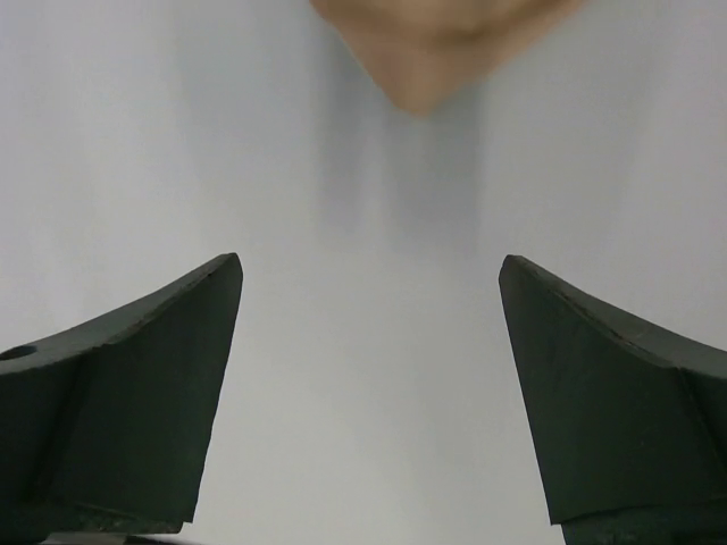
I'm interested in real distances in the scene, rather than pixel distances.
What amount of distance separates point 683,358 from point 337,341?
20.9 cm

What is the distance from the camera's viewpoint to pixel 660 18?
7.70 inches

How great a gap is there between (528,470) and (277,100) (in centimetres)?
25.7

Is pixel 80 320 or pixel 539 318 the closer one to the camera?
pixel 539 318

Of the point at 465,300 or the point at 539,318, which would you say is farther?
the point at 465,300

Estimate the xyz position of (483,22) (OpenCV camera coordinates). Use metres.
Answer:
(0.053, -0.116, 0.202)

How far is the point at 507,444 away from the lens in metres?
0.26

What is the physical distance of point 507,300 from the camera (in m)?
0.14

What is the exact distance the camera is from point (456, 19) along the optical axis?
0.669 feet

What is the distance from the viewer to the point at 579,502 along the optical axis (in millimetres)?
95

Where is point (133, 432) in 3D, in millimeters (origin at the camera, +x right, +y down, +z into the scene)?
(-45, 30, 83)

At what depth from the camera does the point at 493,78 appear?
21.4 cm

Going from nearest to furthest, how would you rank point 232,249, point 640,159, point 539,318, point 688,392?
point 688,392, point 539,318, point 640,159, point 232,249

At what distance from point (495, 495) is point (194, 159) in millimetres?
272

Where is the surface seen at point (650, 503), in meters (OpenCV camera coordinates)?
(0.046, 0.037, 0.071)

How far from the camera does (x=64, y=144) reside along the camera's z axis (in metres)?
0.27

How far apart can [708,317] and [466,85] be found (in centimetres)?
16.9

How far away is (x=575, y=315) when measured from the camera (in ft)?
0.31

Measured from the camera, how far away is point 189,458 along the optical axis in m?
0.11

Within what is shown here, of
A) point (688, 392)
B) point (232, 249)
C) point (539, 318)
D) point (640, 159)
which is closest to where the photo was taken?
point (688, 392)

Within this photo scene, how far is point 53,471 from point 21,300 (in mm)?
314

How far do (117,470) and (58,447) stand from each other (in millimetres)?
18

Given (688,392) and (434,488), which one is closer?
(688,392)
